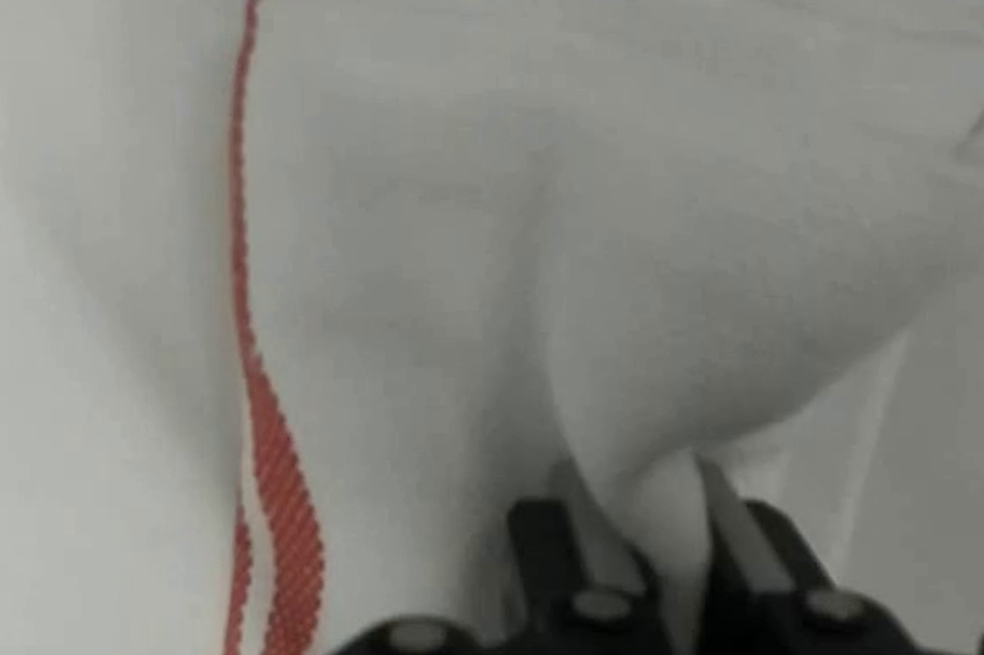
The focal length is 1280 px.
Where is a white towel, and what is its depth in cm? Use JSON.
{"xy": [627, 171], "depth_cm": 15.4}
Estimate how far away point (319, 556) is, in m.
0.18
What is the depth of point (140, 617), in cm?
21.6
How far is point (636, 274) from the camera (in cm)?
15.4
